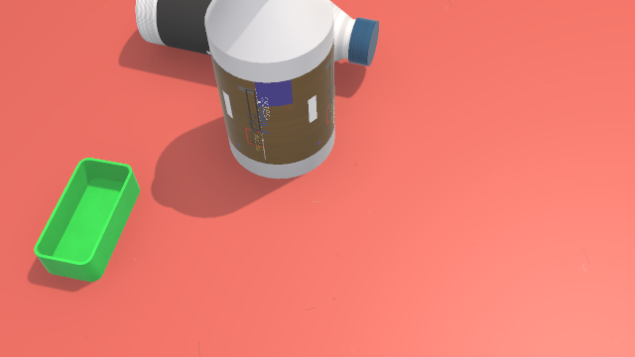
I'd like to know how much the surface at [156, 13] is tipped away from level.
61°
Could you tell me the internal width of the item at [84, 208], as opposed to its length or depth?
31 mm
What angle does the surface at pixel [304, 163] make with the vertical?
0°
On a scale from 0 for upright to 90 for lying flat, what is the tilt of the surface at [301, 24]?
36°
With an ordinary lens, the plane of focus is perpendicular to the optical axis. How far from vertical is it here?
55°
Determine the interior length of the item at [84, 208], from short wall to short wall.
66 mm
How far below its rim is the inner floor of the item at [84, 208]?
19 mm
